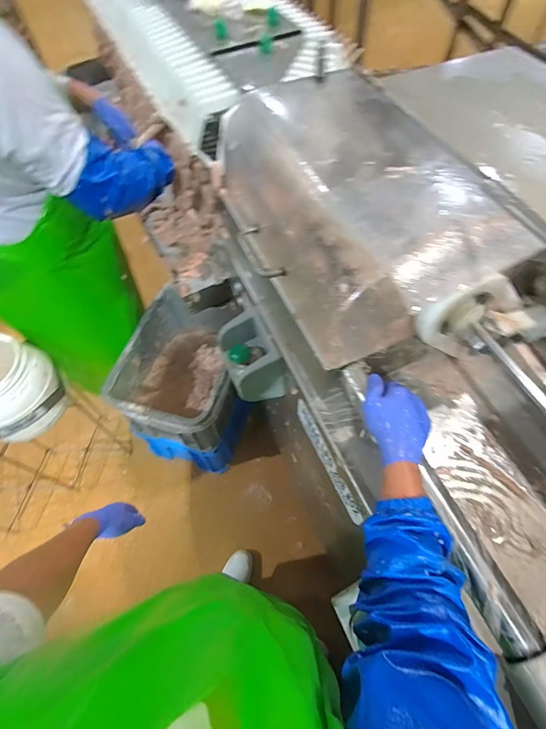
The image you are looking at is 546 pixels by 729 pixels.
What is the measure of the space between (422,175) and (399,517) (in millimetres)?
453

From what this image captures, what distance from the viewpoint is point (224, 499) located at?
4.855ft

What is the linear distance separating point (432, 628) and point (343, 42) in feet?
4.847

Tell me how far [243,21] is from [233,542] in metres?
1.723

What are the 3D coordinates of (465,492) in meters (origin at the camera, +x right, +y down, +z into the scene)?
(0.321, 0.217, 0.584)

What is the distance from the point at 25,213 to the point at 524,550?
1193 millimetres

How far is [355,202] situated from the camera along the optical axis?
510 millimetres

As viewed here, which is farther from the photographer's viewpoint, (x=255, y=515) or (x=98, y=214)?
(x=255, y=515)

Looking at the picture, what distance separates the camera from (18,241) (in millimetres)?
925

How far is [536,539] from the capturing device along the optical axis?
1.725 feet

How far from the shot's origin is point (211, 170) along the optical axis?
997 millimetres

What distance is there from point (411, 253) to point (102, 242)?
2.997ft

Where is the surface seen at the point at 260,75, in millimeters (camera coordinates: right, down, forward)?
(-31, -715, 995)

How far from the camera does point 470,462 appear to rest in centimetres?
58.2

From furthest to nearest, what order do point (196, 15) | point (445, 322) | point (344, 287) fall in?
1. point (196, 15)
2. point (445, 322)
3. point (344, 287)

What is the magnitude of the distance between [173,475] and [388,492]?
128.3 centimetres

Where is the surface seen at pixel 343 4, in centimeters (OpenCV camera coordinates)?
(37.5, -189.7, 215.6)

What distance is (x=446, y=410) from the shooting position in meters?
0.648

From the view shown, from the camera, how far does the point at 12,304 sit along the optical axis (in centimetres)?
103.6

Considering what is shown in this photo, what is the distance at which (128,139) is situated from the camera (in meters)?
1.088

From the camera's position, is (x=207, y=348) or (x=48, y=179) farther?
(x=207, y=348)

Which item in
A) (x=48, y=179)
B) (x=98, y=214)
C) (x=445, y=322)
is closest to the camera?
(x=445, y=322)

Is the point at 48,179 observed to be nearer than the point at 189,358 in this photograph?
Yes
